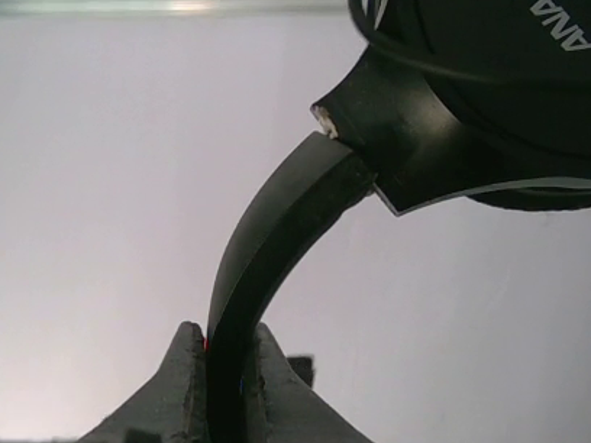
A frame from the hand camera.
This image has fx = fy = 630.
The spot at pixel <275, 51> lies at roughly 91.2 cm from the camera.
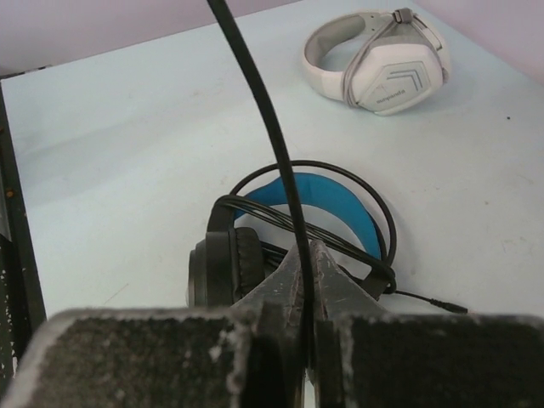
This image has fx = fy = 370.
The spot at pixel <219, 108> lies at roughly 51.6 cm from the camera.
